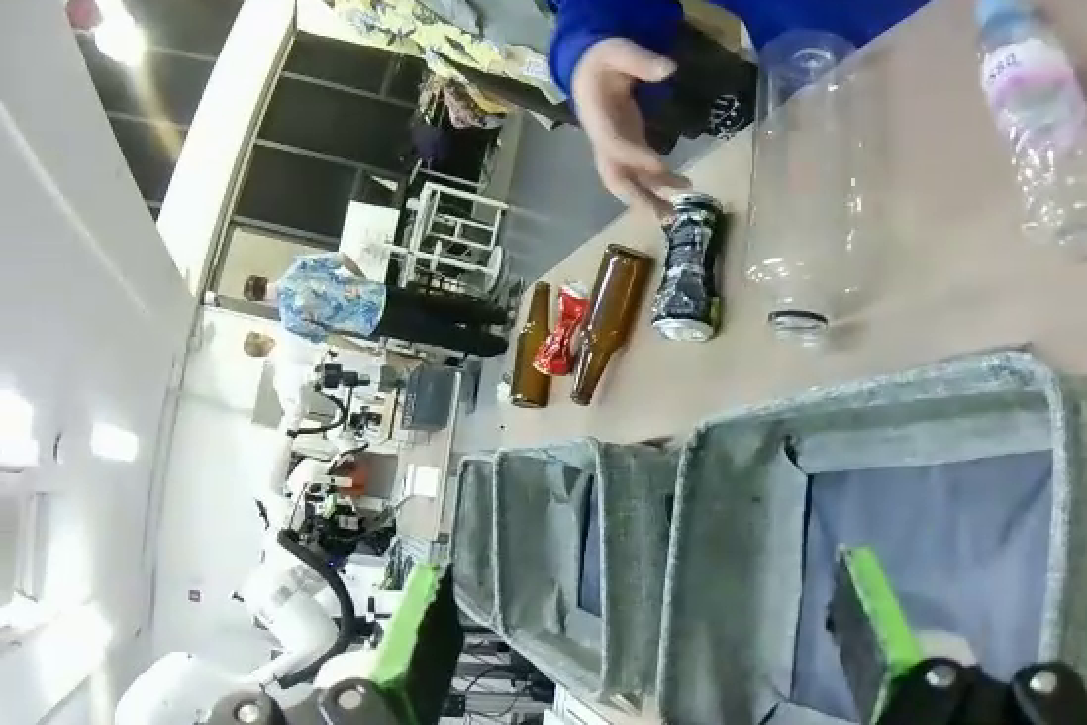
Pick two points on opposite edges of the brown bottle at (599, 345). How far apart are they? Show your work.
True size ≈ 19.1 cm
Edges: (581, 402), (631, 250)
Apparent size = √((631 − 581)² + (402 − 250)²) = 160 px
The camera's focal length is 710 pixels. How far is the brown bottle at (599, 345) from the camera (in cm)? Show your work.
Depth = focal length × true size / apparent size = 710 × 19.1 / 160 = 84.8 cm
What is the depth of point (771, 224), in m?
0.60
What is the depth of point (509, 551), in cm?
79.7
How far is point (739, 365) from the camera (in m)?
0.61
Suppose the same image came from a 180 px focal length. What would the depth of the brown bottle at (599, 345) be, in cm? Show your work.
Depth = focal length × true size / apparent size = 180 × 19.1 / 160 = 21.5 cm
